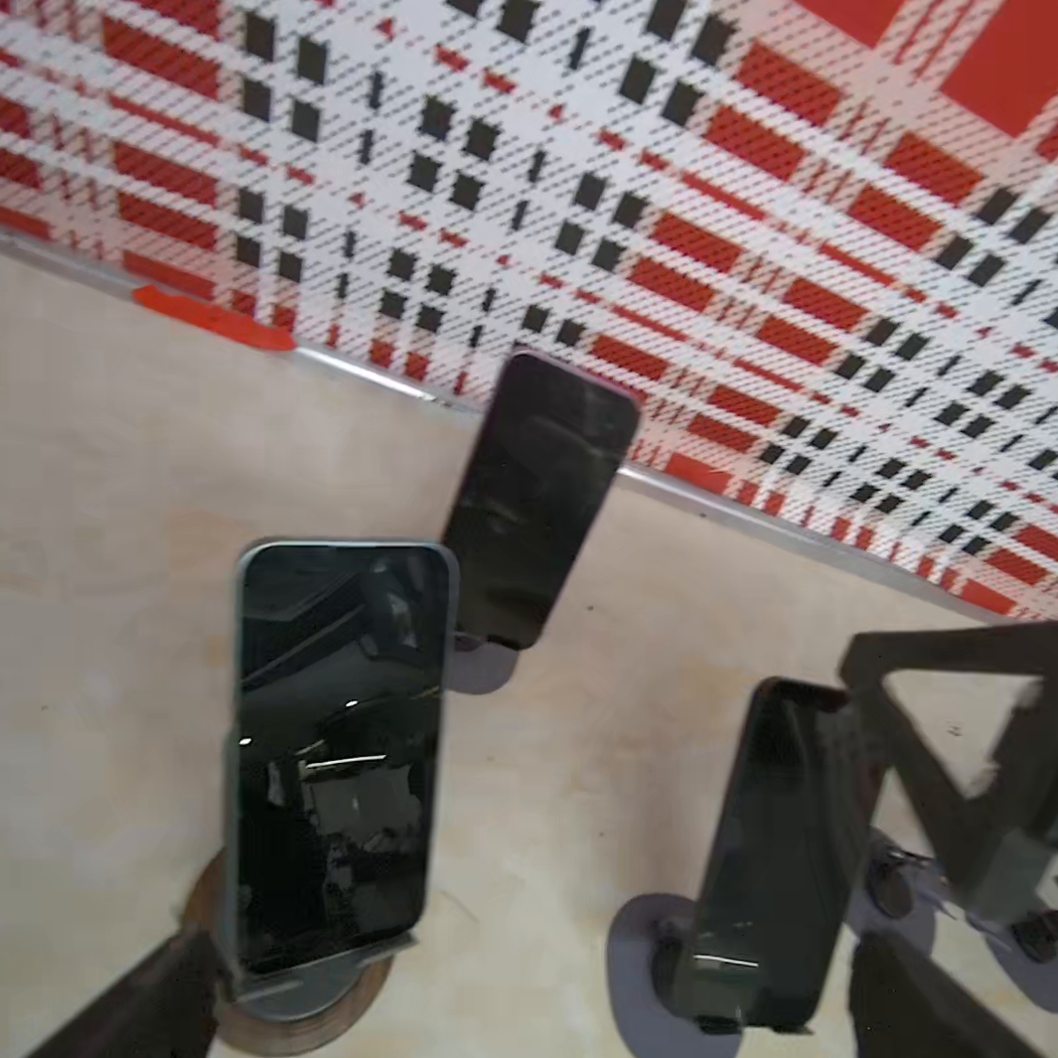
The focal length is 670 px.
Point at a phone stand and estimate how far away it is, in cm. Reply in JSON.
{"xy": [283, 1015], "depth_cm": 27.9}
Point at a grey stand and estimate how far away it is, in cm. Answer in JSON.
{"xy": [674, 1049], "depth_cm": 34.1}
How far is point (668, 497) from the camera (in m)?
0.619
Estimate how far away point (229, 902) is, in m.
0.224
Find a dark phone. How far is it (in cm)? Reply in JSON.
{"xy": [753, 966], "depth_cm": 29.3}
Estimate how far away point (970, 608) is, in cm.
70.7
